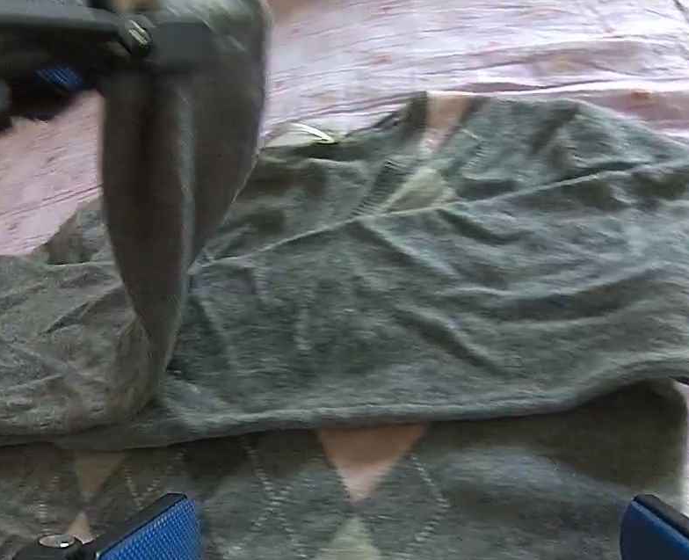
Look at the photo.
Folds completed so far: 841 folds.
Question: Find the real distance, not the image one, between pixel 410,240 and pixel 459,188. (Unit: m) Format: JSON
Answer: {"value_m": 0.045}

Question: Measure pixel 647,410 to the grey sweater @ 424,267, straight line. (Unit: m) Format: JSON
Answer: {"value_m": 0.122}

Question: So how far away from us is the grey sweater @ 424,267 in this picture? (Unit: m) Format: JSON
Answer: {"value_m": 0.306}

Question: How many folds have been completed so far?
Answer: A total of 841 folds have been completed so far.

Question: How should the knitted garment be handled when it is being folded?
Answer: It should be gripped gently and moved slowly so that the knit is not stretched or snagged.

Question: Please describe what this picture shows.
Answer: A grey knitted sweater with a diamond pattern lies partly folded on a pale pink fabric surface, while a dark gripper holds up part of the garment and blue-padded gripper parts appear at the lower edge.

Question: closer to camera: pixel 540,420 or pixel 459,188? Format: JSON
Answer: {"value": "pixel 540,420"}

